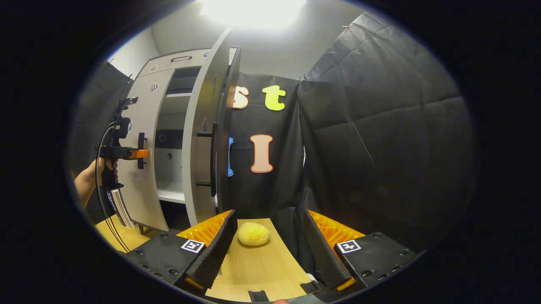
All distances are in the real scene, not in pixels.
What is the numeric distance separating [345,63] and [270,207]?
429 millimetres

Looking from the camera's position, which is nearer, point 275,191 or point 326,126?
point 326,126

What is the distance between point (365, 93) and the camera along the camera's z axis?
127 millimetres

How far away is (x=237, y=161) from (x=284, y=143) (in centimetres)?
13.8

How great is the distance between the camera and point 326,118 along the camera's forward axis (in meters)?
0.223

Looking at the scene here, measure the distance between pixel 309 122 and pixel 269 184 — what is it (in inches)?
8.56

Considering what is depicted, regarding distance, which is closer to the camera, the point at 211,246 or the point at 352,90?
the point at 211,246

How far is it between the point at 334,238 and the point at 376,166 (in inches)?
5.07

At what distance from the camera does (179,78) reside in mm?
147

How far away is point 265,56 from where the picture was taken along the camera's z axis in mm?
372

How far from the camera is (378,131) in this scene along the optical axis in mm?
128

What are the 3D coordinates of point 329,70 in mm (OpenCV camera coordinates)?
(106, -177, 187)

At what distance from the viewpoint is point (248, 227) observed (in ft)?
0.744

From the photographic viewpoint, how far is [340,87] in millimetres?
168

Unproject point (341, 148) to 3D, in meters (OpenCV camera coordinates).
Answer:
(0.114, -0.013, 0.198)

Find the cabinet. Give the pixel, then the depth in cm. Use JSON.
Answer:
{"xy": [177, 139], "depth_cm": 20.6}

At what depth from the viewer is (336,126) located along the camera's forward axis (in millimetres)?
201

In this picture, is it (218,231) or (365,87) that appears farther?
(365,87)
